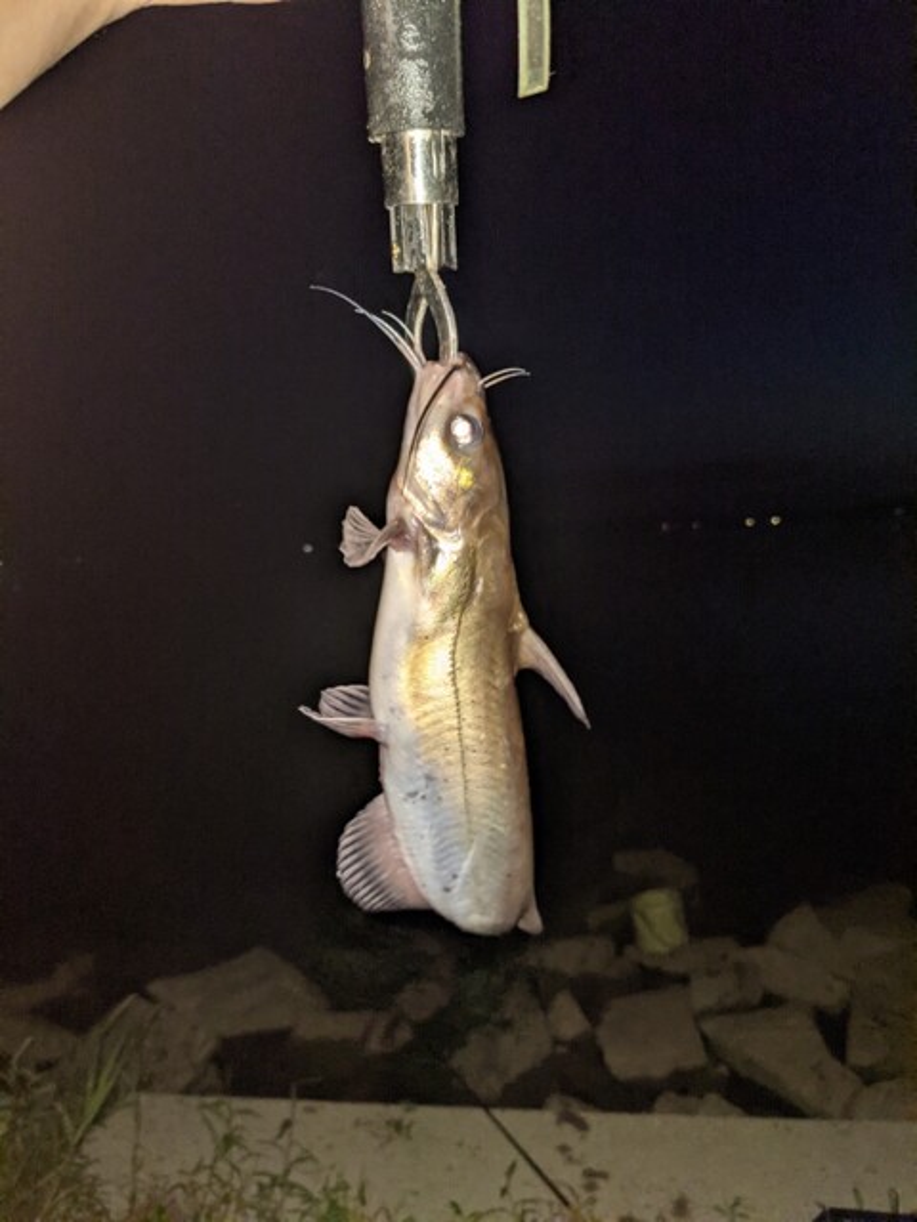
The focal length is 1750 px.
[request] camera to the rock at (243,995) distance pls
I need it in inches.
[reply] 146.1 inches.
